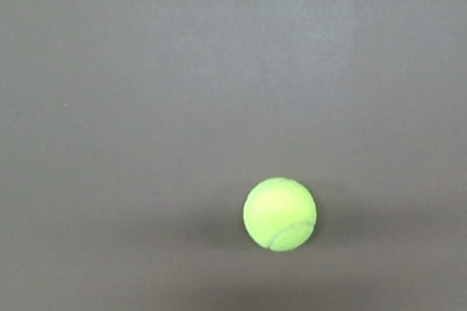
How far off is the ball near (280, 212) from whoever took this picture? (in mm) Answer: About 458 mm
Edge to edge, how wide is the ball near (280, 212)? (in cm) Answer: About 6.6 cm
